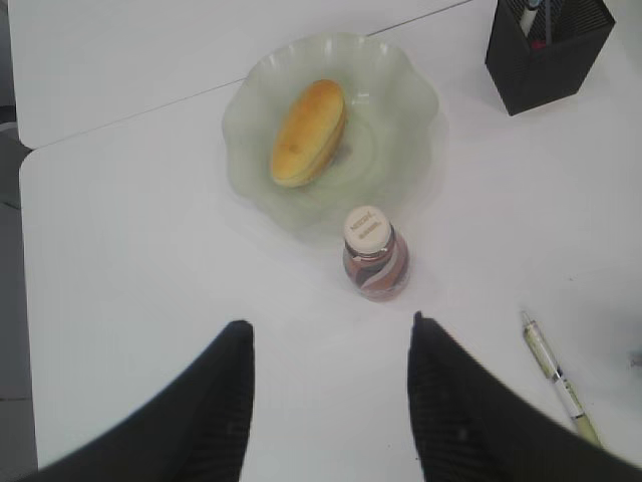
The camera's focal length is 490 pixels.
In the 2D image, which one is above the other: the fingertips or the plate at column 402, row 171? The plate at column 402, row 171
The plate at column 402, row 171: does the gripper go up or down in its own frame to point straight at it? Down
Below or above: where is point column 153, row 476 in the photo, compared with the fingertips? Below
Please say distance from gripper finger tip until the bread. Roughly 381 mm
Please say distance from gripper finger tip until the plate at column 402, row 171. Roughly 389 mm
